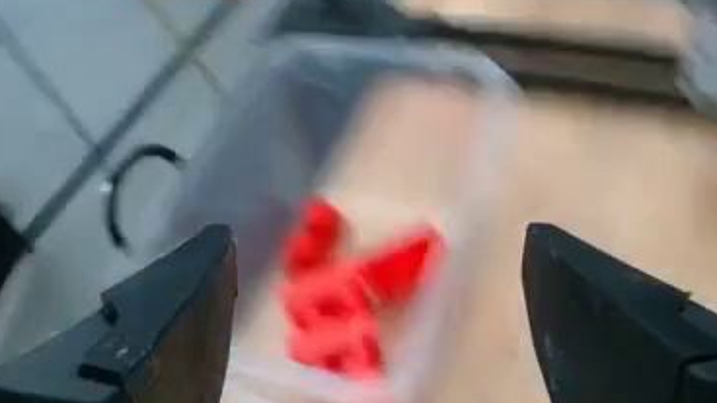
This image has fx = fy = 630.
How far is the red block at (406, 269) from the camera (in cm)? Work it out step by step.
Real span ~ 3.7 cm
Endpoints: (394, 244), (416, 289)
Span in pixels = sqrt((416 - 394)**2 + (289 - 244)**2) = 50 px
Distance from the camera = focal length * real span / span in pixels = 630 * 3.7 / 50 = 46.6 cm
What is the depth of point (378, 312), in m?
0.47
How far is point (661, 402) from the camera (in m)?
0.07
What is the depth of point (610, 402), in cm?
7.7
